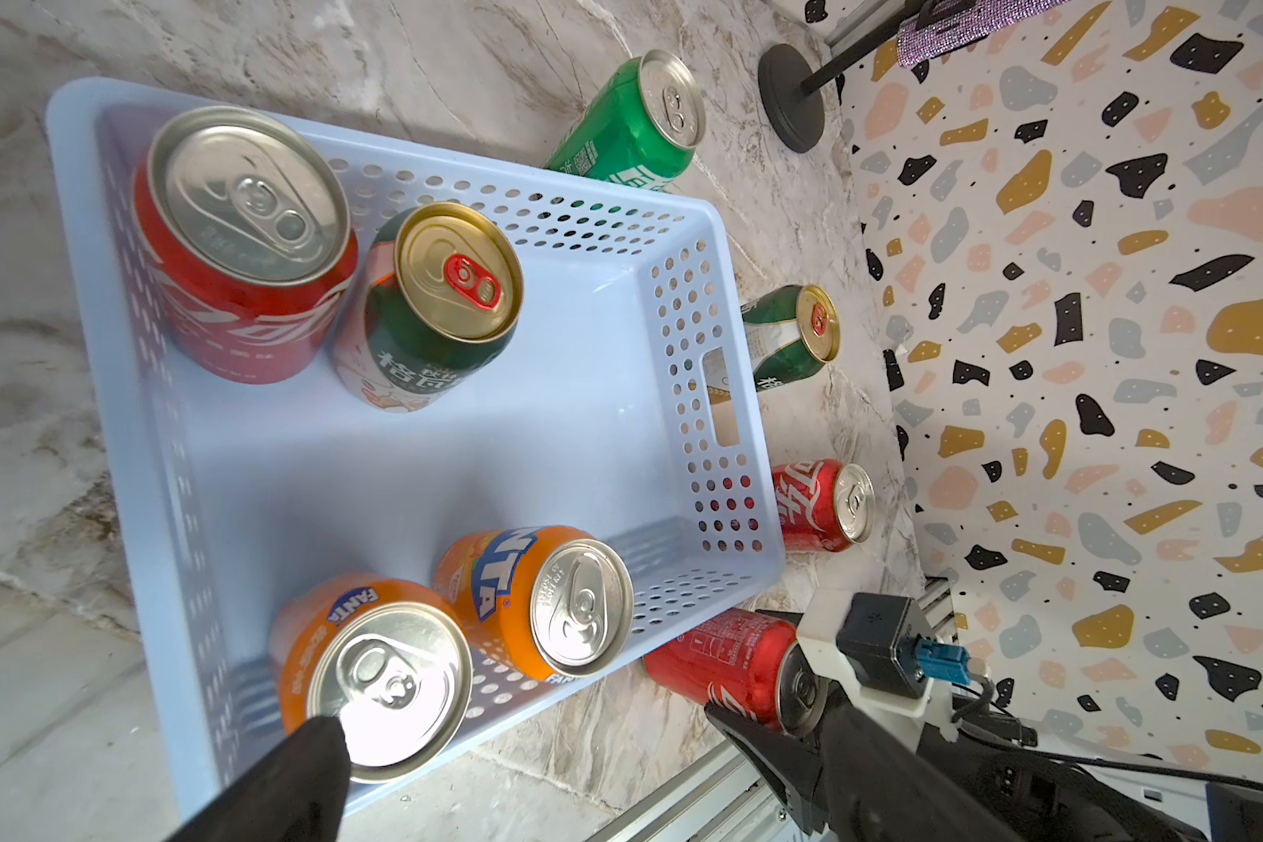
Q: Any idea how wide the bright green can at (633, 138) is?
A: 65 millimetres
Q: How far off is the orange can at (536, 587) from whoever took this picture?
A: 201 millimetres
Q: Could you work out the distance between the orange can at (536, 587) and the red can at (741, 666)?
A: 168 millimetres
